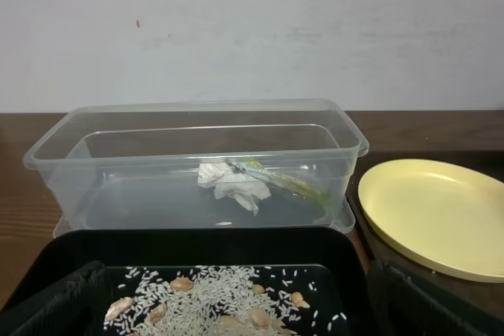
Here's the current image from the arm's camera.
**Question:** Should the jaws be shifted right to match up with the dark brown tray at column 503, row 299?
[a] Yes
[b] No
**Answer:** [a]

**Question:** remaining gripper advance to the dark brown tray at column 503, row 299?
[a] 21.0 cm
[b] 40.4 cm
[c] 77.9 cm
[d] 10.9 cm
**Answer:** [d]

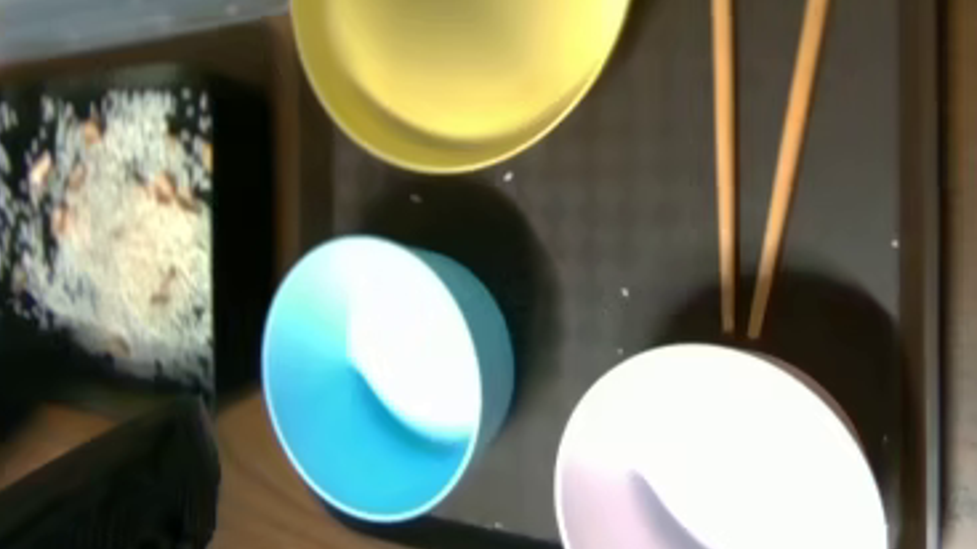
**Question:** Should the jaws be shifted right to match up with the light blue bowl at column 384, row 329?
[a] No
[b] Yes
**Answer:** [a]

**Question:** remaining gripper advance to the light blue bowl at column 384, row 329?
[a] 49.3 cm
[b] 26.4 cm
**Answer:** [b]

